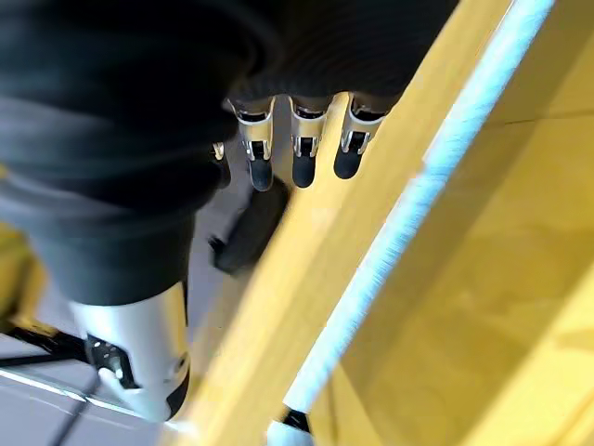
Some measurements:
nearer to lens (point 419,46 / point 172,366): Point 419,46.
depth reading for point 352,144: 15.4 cm.
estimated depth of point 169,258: 7.1 cm.
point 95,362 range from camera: 8.7 cm.
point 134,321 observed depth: 7.9 cm.
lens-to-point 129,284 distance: 7.1 cm.
